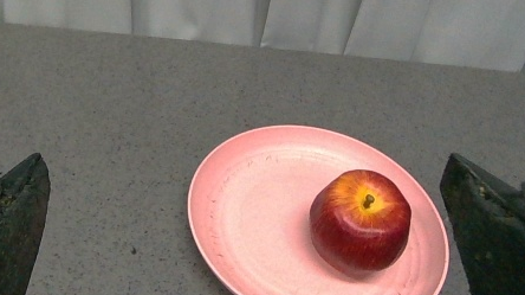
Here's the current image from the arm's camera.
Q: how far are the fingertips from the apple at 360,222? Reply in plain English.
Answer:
The gap between the jaw tips and the apple at 360,222 is about 29.6 cm.
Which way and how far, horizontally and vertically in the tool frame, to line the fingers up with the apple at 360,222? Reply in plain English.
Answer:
The in-plane displacement from the gripper axis to the apple at 360,222 amounts to 11.5 cm right and 20.6 cm down.
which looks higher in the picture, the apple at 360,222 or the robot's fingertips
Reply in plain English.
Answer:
In the picture, the robot's fingertips appear higher than the apple at 360,222.
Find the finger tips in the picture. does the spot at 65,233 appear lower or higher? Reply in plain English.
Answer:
The spot at 65,233 is lower in the picture.
